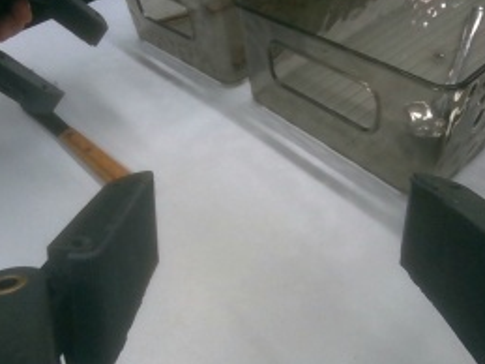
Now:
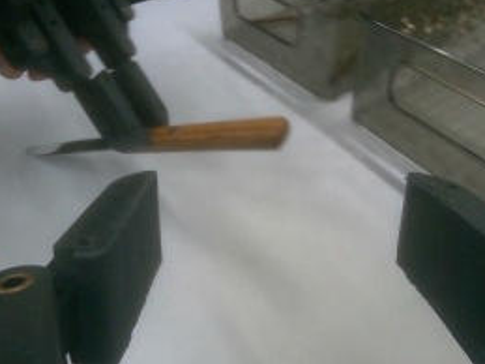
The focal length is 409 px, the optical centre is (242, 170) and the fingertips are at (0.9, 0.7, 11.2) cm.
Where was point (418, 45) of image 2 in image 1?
[282, 25]
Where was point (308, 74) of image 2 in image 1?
[211, 63]
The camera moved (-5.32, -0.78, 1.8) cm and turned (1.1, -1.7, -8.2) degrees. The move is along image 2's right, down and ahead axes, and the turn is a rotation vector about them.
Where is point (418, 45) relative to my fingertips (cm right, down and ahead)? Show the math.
Match in image 1: (282, 25)
Lens distortion: small
Without the rotation = (282, 25) rotated by (-1.1, 1.7, 8.2) degrees = (314, 41)
Shift in x = 314 - 418 = -104 px
Pixels from centre = 314 - 242 = 72 px
Depth = (focal length · move right - pixels from centre · move ahead) / shift = (409 · (-5.32) - 72 · 1.8) / (-104) = (-2175.88 - 129.6) / (-104) = -2305.48 / (-104) = 22.2 cm
Right of the camera = (x - centre x) · depth / focal length = (418 - 242) · 22.2 / 409 = 9.6 cm
Down from the camera = (y - centre y) · depth / focal length = (45 - 170) · 22.2 / 409 = -6.8 cm
Offset = (right, down, depth) - fingertips = (9.6, -6.8, 22.2) - (0.9, 0.7, 11.2) = (8.7, -7.5, 11.0) cm
Between the fingers? no
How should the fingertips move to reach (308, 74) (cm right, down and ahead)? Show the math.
Match in image 1: (211, 63)
Lens distortion: small
Without the rotation = (211, 63) rotated by (-1.1, 1.7, 8.2) degrees = (238, 69)
Shift in x = 238 - 308 = -70 px
Pixels from centre = 238 - 242 = -4 px
Depth = (focal length · move right - pixels from centre · move ahead) / shift = (409 · (-5.32) - (-4) · 1.8) / (-70) = (-2175.88 - (-7.2)) / (-70) = -2168.68 / (-70) = 31.0 cm
Right of the camera = (x - centre x) · depth / focal length = (308 - 242) · 31.0 / 409 = 5.0 cm
Down from the camera = (y - centre y) · depth / focal length = (74 - 170) · 31.0 / 409 = -7.3 cm
Offset = (right, down, depth) - fingertips = (5.0, -7.3, 31.0) - (0.9, 0.7, 11.2) = (4.1, -8.0, 19.8) cm
Between the fingers? no
